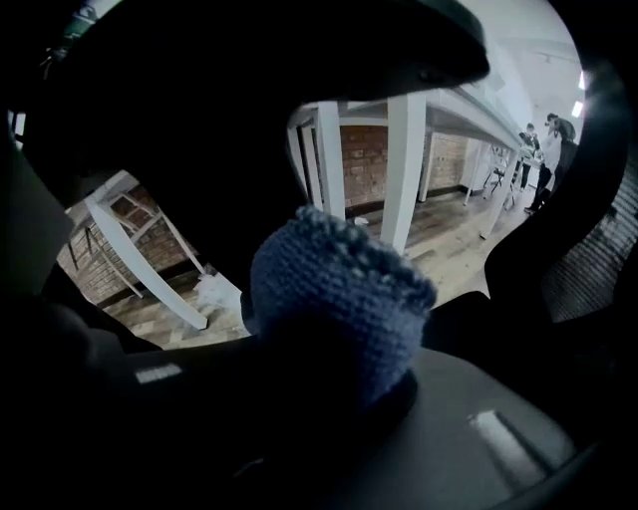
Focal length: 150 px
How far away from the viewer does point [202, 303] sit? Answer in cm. about 72.3 cm
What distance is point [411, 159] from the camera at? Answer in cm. about 23.5 cm
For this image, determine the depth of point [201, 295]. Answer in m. about 0.718 m
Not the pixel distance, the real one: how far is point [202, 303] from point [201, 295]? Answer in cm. about 5.0 cm
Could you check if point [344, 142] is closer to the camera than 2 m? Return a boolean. true
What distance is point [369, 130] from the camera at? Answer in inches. about 33.7 in
